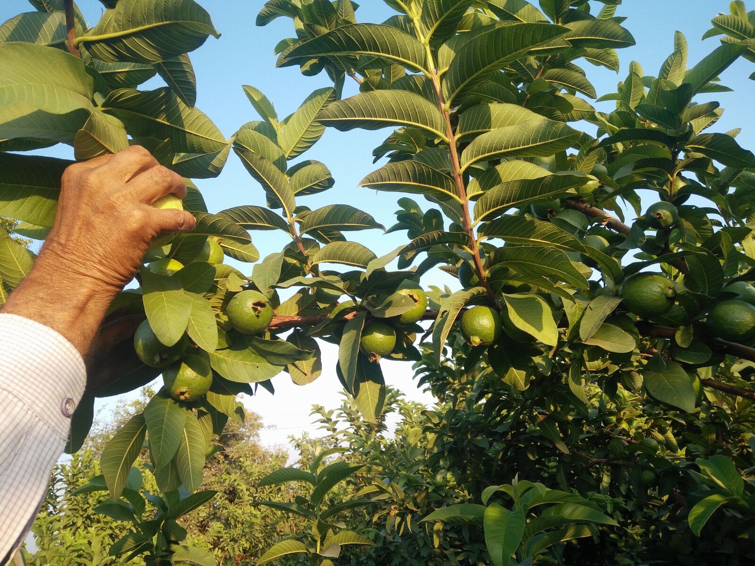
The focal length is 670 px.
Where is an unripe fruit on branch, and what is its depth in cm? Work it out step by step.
Pixel: (648, 294)
Opposite edges: (620, 293), (675, 296)
Size in pixels = √((675 − 620)² + (296 − 293)²) = 55 px
Physical size ≈ 5.7 cm
Distance from the camera = focal length × physical size ÷ size in pixels = 670 × 5.7 ÷ 55 = 69.4 cm
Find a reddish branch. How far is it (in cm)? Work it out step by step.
Pixel: (616, 226)
Opposite edges: (569, 198), (689, 270)
Size in pixels = √((689 − 569)² + (270 − 198)²) = 140 px
Physical size ≈ 18.6 cm
Distance from the camera = focal length × physical size ÷ size in pixels = 670 × 18.6 ÷ 140 = 89.0 cm
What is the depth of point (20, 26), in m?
0.593
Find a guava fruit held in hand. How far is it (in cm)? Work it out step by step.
Pixel: (162, 206)
Opposite edges: (158, 249), (171, 194)
Size in pixels = √((171 − 158)² + (249 − 194)²) = 57 px
Physical size ≈ 5.0 cm
Distance from the camera = focal length × physical size ÷ size in pixels = 670 × 5.0 ÷ 57 = 58.8 cm
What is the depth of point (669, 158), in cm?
84.8
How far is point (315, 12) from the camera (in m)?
0.861
